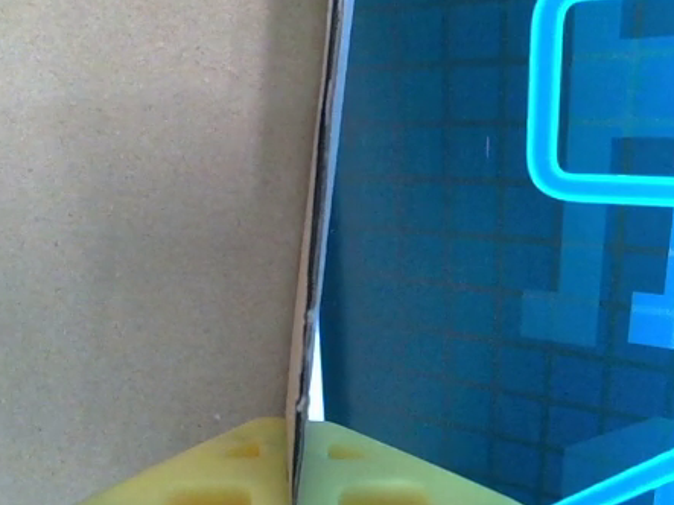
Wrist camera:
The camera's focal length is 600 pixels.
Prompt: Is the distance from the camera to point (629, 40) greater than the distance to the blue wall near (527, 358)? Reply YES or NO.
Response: NO

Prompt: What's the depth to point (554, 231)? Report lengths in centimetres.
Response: 38.6 centimetres

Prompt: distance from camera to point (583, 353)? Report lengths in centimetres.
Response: 40.1 centimetres

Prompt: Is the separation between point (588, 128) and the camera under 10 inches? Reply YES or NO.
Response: NO

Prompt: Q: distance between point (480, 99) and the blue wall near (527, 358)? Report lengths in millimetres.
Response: 177 millimetres

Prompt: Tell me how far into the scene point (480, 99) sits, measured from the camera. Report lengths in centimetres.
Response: 38.0 centimetres

